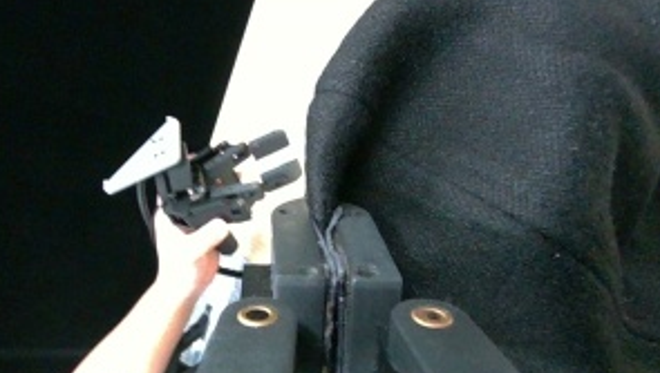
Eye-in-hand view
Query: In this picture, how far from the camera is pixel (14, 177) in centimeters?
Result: 110.1
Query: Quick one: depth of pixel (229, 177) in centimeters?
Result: 49.3
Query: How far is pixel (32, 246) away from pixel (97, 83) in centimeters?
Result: 45.9
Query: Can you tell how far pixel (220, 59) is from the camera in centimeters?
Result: 136.4
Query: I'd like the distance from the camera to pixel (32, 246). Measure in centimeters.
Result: 118.2
